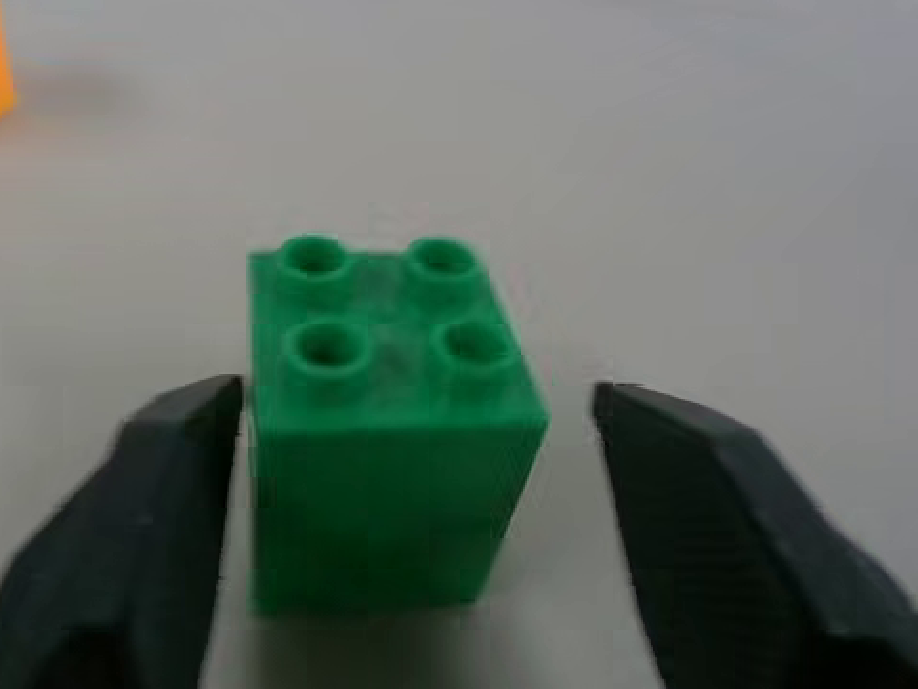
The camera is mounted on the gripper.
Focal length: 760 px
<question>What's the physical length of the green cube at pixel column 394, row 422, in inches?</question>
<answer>2.0 in</answer>
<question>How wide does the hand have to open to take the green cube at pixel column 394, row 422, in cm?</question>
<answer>3.3 cm</answer>
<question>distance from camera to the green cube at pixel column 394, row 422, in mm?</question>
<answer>82 mm</answer>
